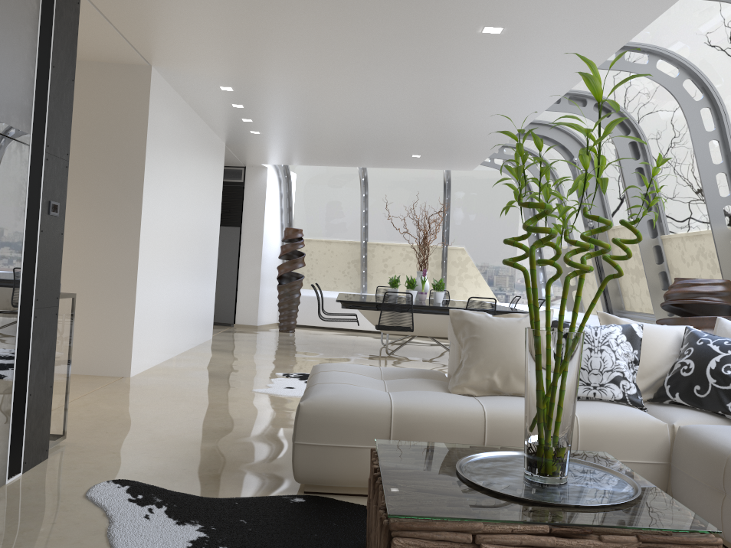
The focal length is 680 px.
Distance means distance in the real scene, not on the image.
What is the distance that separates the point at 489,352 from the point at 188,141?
17.7 ft

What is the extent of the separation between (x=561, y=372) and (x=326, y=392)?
1.46 m

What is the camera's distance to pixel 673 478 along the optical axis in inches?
129

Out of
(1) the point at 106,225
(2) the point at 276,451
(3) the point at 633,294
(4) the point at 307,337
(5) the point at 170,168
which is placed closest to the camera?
(2) the point at 276,451

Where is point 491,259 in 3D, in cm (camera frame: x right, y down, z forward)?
(234, -26, 1259)

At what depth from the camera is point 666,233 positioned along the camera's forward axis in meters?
7.43

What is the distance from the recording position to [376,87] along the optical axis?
654 cm

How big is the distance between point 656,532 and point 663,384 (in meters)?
1.92

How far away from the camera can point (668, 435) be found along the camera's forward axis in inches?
131

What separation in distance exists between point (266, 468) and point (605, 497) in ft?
6.76

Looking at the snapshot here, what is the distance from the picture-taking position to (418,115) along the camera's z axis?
24.8 feet

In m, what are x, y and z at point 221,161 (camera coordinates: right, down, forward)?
(-2.10, -1.63, 9.90)

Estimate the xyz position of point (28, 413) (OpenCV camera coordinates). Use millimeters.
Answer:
(-1664, 691, 3391)

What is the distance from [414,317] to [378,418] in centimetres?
555

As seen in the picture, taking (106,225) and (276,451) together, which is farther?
(106,225)

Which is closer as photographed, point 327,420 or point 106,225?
point 327,420

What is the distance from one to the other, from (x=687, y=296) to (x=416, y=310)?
3796 mm

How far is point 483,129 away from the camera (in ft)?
26.3

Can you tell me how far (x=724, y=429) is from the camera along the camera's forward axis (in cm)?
310

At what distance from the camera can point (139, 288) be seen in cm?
643

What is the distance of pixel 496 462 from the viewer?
2521 millimetres

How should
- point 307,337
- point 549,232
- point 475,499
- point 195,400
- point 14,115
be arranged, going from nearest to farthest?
point 475,499 → point 549,232 → point 14,115 → point 195,400 → point 307,337

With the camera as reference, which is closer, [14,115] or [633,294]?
[14,115]
